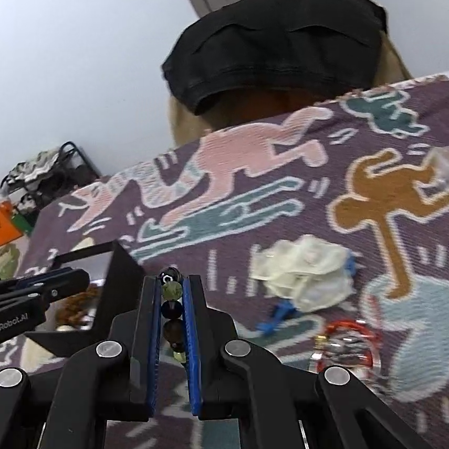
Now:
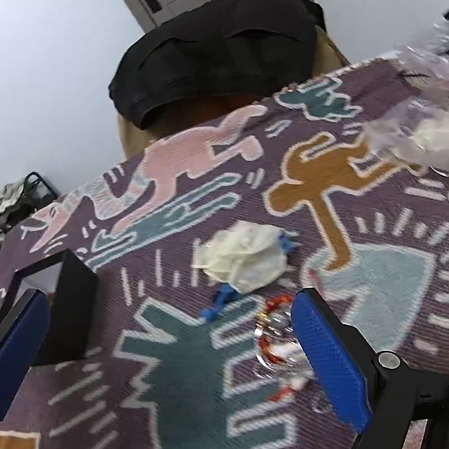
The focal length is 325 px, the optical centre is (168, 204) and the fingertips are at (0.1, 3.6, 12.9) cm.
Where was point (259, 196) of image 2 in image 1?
[322, 207]
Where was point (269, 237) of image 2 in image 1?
[337, 258]
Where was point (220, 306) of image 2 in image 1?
[278, 321]
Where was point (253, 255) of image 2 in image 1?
[320, 275]
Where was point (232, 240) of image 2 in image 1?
[296, 253]
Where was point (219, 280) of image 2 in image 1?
[280, 295]
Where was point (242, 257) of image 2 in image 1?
[308, 275]
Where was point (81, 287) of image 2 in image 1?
[128, 281]
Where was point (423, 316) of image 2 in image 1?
out of view
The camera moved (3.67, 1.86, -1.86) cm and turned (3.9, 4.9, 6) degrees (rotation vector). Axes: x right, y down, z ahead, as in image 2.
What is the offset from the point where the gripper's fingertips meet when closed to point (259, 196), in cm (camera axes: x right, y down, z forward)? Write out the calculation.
Same point in image 1: (322, 207)
Lens distortion: too large to triangulate
Estimated depth ≈ 34.8 cm
Right of the camera ≈ 9.9 cm
Down from the camera ≈ -0.9 cm
Offset = (right, down, depth) − fingertips = (9.9, -0.9, 34.8) − (0.1, 3.6, 12.9) = (9.8, -4.5, 21.9) cm
Between the fingers? no
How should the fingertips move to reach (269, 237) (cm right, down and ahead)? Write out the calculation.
Same point in image 1: (337, 258)
Lens distortion: too large to triangulate
Estimated depth ≈ 25.9 cm
Right of the camera ≈ 8.3 cm
Down from the camera ≈ 2.7 cm
Offset = (right, down, depth) − fingertips = (8.3, 2.7, 25.9) − (0.1, 3.6, 12.9) = (8.2, -0.9, 13.0) cm
Between the fingers? no
